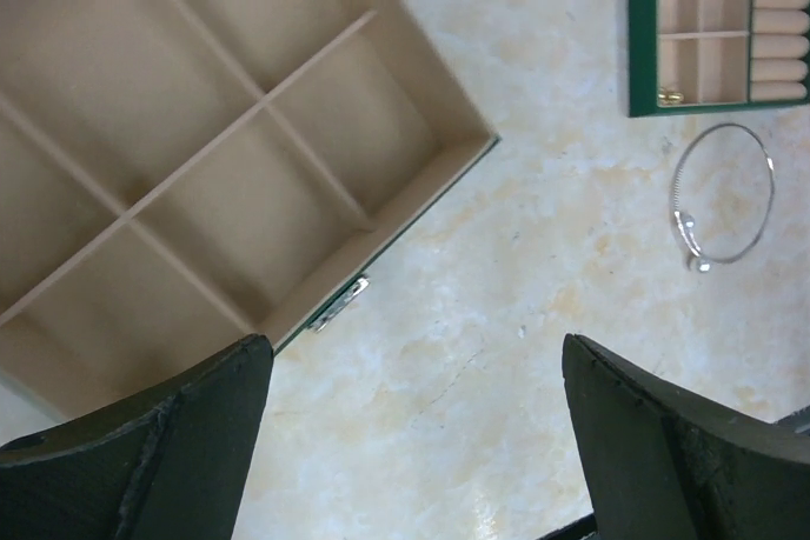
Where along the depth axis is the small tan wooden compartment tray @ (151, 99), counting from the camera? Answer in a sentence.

That's 24.3 cm.

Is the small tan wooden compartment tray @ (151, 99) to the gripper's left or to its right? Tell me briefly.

Should be left.

